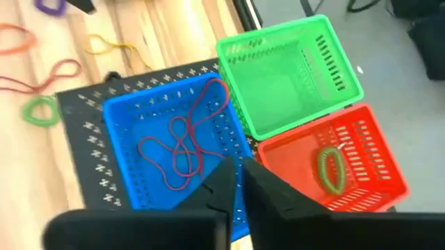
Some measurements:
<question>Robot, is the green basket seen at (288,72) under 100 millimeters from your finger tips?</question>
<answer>Nope</answer>
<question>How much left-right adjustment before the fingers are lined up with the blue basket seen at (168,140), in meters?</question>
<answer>0.070 meters left.</answer>
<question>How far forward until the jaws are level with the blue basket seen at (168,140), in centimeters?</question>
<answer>Something like 13.5 centimeters.</answer>
